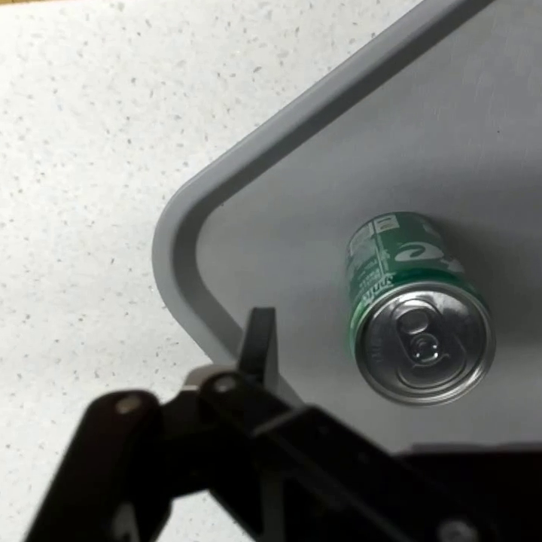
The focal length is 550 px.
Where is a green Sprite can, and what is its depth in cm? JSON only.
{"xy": [421, 332], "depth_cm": 20.7}
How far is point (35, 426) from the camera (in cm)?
35.0
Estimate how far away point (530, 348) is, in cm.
32.5
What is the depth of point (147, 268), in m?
0.31
